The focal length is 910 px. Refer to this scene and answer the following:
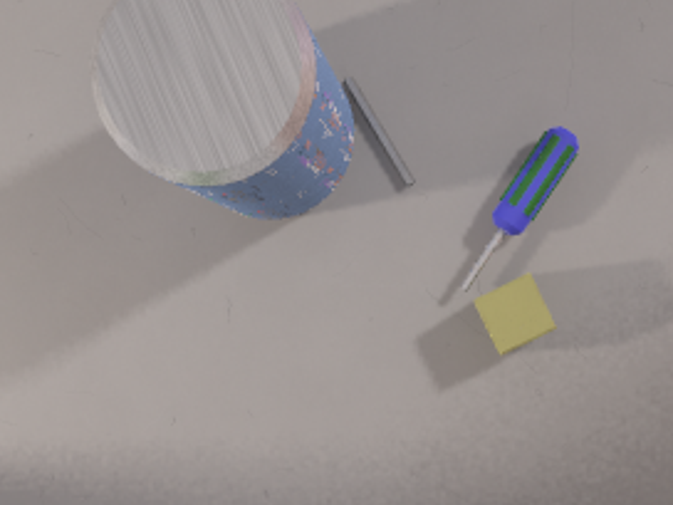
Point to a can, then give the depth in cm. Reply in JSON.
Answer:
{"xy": [221, 87], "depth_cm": 30.7}

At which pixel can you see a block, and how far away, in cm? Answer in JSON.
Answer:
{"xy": [515, 313], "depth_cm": 37.1}

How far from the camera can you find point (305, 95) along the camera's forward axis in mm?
305

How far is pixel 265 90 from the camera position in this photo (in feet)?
1.00

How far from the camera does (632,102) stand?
39.6 cm

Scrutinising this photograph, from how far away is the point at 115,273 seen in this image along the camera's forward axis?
16.67 inches

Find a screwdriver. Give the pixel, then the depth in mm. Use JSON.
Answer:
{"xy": [528, 189], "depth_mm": 384}

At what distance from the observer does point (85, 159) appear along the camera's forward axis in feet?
1.41

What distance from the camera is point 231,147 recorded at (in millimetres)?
306

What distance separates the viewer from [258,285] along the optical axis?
414 millimetres
